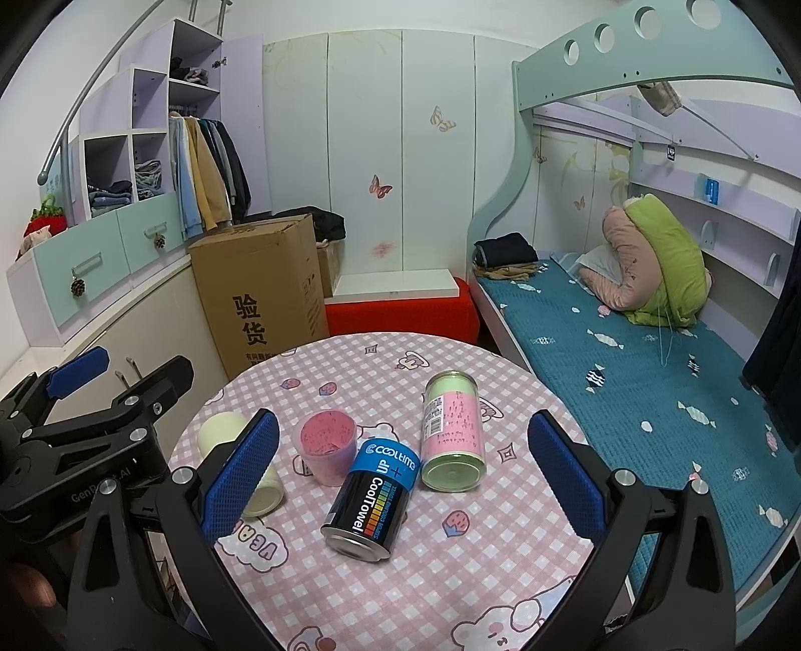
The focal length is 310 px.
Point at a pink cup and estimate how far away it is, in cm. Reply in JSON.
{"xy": [324, 439], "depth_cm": 29.1}
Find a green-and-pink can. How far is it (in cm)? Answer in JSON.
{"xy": [451, 448], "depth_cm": 27.4}
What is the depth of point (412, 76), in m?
1.237
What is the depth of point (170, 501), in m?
0.052
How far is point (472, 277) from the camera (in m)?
1.642
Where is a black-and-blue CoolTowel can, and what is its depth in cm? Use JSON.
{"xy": [368, 509], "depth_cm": 22.4}
